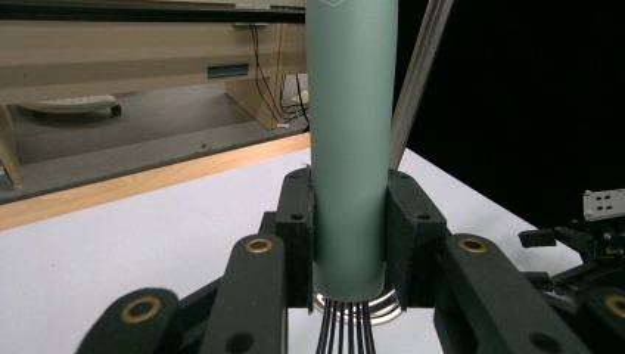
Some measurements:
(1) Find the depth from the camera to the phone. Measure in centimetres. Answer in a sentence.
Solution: I can't spot any phone.
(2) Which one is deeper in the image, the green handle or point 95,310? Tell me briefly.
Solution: Looks like point 95,310.
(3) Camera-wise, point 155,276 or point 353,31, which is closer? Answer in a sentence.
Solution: Point 353,31 is closest.
